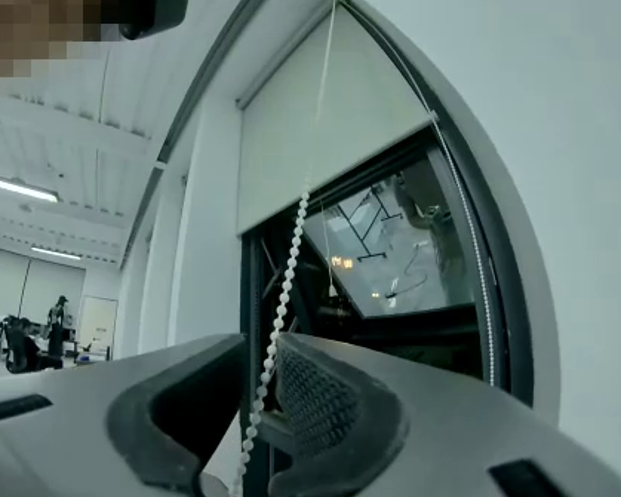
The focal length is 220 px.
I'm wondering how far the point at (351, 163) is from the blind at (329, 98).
I'd say 27.8 centimeters.
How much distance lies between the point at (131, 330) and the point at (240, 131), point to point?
Close to 287.8 centimeters.
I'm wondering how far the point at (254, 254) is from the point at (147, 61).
approx 144.5 centimeters
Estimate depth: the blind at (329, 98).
The depth is 63.7 centimeters.
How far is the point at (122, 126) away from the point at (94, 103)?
Straight line: 32.4 centimeters.
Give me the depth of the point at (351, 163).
It's 55.1 centimeters away.
